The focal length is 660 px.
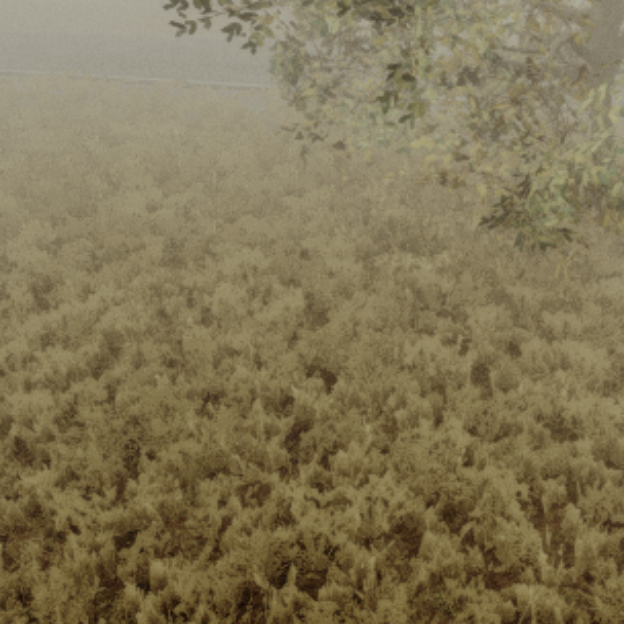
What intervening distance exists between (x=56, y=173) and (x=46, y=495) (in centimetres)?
802

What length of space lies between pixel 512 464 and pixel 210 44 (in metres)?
22.6

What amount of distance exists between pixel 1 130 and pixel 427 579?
1424 cm

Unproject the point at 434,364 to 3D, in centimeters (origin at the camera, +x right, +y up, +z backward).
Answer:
(140, -54, -747)

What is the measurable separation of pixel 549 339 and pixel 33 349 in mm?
6388

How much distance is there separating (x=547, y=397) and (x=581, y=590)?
6.81 feet

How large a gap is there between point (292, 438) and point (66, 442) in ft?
7.60

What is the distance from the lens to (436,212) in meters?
10.8

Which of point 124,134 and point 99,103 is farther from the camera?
point 99,103

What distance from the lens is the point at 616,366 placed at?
7.47m

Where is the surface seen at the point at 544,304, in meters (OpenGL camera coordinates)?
(3.10, 0.13, -8.58)

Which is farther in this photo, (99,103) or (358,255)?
(99,103)

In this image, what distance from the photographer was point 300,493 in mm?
5809

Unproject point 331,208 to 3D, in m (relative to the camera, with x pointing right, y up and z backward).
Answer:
(0.37, 1.89, -11.49)

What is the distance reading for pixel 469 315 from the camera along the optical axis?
8197 millimetres

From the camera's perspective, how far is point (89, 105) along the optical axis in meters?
17.9

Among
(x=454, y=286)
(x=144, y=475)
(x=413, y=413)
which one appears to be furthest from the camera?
(x=454, y=286)

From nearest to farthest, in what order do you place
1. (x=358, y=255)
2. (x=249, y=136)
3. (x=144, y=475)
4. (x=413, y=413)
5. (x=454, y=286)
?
(x=144, y=475)
(x=413, y=413)
(x=454, y=286)
(x=358, y=255)
(x=249, y=136)

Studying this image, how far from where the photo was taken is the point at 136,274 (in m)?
9.97

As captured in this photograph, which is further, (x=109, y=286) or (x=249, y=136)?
(x=249, y=136)

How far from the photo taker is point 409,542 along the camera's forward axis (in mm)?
5971

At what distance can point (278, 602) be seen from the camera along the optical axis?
545 cm

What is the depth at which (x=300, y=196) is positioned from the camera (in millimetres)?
12383
